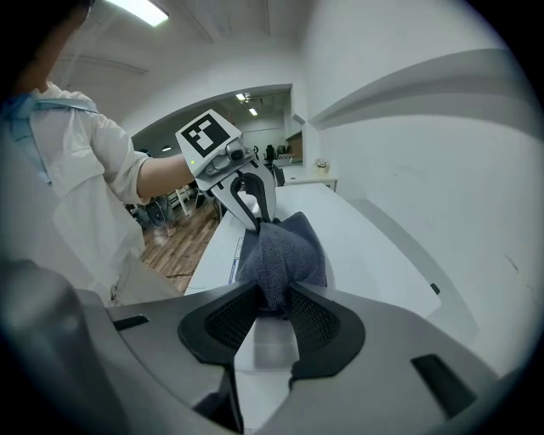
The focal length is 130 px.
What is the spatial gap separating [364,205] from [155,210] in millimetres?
3436

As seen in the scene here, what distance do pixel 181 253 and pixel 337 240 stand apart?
2122 millimetres

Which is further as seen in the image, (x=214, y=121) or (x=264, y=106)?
(x=264, y=106)

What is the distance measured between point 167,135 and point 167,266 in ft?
15.063

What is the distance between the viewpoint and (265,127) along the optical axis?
172.19 inches

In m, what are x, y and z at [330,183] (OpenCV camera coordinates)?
(0.638, -0.391, 1.328)

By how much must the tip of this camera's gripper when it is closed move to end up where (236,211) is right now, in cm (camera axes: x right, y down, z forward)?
(-4.8, -6.4, 8.4)

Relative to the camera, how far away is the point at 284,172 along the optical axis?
1.734 meters

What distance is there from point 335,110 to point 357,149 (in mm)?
508

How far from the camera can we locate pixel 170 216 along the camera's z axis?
2405 millimetres

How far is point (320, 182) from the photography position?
131.7 cm

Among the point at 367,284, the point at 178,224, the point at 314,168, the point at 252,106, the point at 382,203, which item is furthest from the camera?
the point at 252,106

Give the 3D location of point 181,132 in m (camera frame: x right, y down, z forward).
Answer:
(-0.128, -0.122, 0.137)

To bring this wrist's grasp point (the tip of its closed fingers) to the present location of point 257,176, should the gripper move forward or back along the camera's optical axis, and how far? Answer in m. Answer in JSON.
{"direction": "forward", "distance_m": 0.093}

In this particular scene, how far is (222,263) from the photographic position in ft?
0.556

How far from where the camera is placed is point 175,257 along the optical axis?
5.189ft

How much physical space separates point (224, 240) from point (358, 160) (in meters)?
1.132

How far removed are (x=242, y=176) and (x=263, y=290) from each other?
0.167 meters

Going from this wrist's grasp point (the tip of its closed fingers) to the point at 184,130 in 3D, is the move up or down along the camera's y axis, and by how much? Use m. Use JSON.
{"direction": "up", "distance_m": 0.177}

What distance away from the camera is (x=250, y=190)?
237 mm

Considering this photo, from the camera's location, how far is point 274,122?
14.017 feet

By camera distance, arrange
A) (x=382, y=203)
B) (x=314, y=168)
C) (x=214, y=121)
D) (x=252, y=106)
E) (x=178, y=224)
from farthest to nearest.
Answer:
(x=252, y=106)
(x=178, y=224)
(x=314, y=168)
(x=382, y=203)
(x=214, y=121)

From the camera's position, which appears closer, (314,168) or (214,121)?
(214,121)

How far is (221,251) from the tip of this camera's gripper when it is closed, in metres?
0.113

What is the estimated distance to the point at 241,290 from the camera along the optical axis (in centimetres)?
8.7

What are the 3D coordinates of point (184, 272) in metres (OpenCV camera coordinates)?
(-1.101, 0.667, 1.358)

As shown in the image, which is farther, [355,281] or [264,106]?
[264,106]
